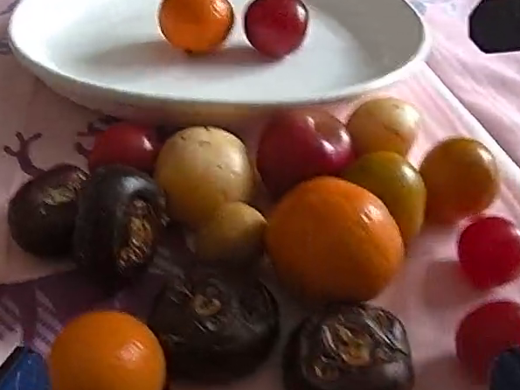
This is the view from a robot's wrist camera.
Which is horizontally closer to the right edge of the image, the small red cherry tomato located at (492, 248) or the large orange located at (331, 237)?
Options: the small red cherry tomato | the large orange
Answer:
the small red cherry tomato
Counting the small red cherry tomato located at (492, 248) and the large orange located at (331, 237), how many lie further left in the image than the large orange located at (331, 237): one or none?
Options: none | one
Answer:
none
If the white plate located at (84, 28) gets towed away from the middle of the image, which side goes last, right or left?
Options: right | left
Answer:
right
